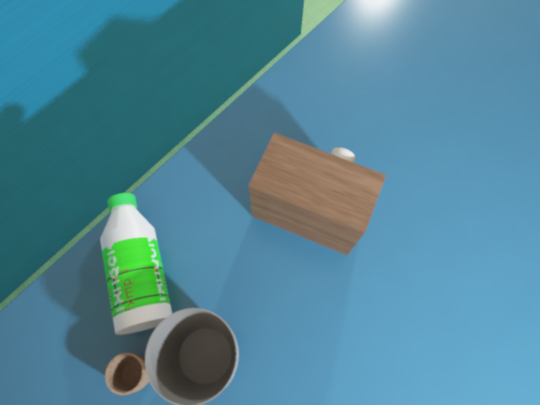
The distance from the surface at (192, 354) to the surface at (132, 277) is 10.5 cm.
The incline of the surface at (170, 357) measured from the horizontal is 77 deg.
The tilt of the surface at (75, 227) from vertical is 0 deg.
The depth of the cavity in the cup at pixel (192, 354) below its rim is 8.4 cm.
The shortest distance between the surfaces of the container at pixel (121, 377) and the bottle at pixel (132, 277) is 2.1 cm.
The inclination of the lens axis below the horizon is 70 deg.
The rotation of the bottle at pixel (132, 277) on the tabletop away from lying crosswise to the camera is 73 deg.
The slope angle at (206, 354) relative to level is 0 deg.
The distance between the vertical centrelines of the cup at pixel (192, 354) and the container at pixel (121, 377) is 7.4 cm.
